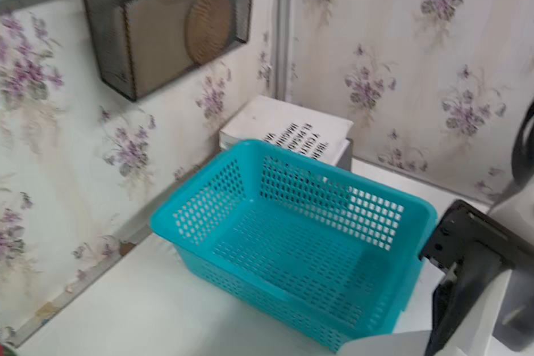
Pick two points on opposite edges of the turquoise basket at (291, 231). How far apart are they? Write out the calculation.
Actual size: about 35.8 cm
Edges: (196, 174), (410, 293)
Apparent size = sqrt((410 - 196)^2 + (293 - 174)^2) = 245 px
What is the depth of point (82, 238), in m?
0.607
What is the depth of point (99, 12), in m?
0.440
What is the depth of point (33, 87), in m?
0.474
